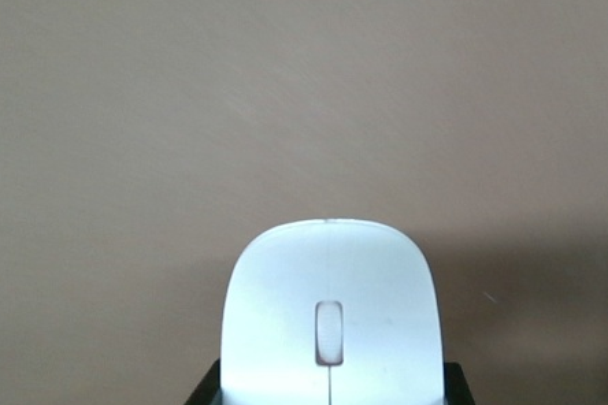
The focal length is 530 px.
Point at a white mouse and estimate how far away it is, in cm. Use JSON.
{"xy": [327, 359], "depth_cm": 13.3}
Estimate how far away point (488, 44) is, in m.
0.203
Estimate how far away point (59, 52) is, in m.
0.209
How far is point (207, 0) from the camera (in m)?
0.206
